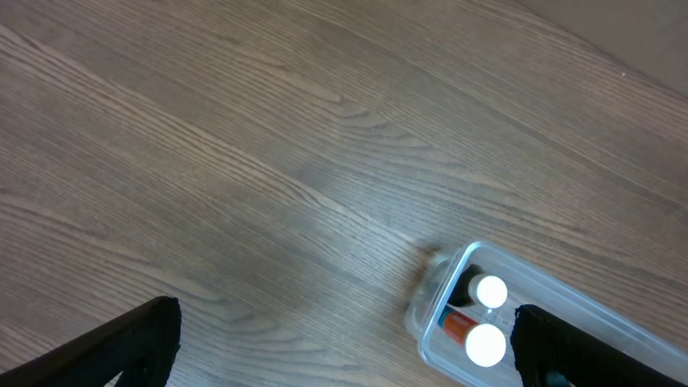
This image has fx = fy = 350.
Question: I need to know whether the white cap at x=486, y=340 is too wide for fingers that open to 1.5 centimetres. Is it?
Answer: yes

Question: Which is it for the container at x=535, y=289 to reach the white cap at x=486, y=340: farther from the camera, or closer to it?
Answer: closer

